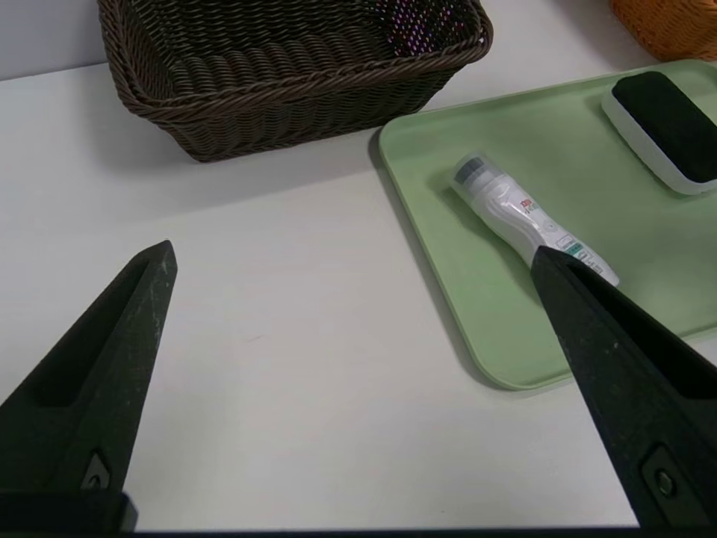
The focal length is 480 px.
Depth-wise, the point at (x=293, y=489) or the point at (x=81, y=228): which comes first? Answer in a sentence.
Comparing the point at (x=293, y=489) and the point at (x=81, y=228), the smaller distance from the camera belongs to the point at (x=293, y=489).

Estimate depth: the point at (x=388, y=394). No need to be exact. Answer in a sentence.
The range from the camera to the point at (x=388, y=394) is 35 centimeters.

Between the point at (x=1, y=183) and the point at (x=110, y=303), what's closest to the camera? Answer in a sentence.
Between the point at (x=1, y=183) and the point at (x=110, y=303), the lens is nearest to the point at (x=110, y=303).

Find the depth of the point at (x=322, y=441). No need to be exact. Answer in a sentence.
The point at (x=322, y=441) is at a depth of 33 centimeters.

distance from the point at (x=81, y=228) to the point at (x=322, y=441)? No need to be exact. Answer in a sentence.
A straight line from the point at (x=81, y=228) to the point at (x=322, y=441) would be 27 centimeters long.

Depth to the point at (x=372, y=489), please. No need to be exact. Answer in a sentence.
From the viewpoint of this photo, the point at (x=372, y=489) is 31 centimeters away.

